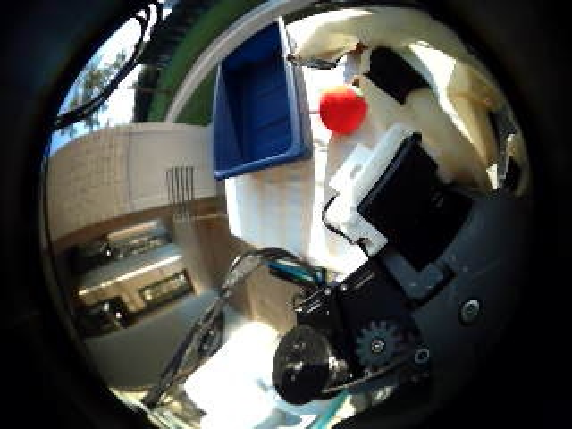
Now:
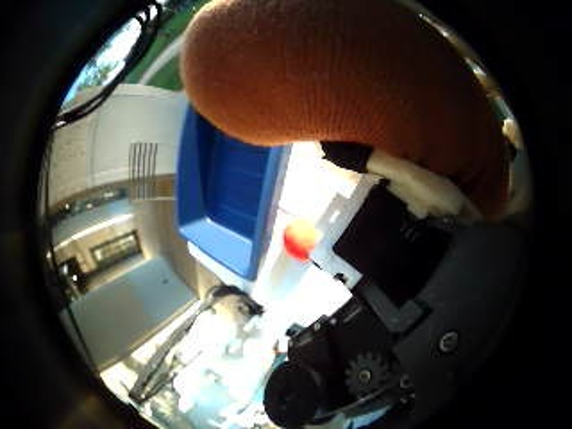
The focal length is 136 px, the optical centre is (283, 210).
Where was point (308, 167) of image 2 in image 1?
[321, 76]
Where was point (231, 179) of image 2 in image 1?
[263, 120]
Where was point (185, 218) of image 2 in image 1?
[223, 167]
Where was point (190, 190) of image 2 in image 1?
[227, 141]
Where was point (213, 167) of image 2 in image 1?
[246, 123]
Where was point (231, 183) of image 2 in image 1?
[264, 123]
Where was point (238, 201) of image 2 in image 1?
[273, 132]
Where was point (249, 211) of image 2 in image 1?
[285, 134]
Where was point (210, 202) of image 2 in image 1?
[247, 154]
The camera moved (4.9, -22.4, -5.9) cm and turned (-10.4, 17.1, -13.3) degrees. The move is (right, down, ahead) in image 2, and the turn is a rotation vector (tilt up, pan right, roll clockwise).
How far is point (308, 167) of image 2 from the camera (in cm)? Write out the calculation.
Same point in image 1: (321, 76)
Lens distortion: too large to triangulate
Depth: about 23.4 cm
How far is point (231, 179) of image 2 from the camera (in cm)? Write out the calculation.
Same point in image 1: (263, 120)
Lens distortion: too large to triangulate
Depth: about 29.9 cm
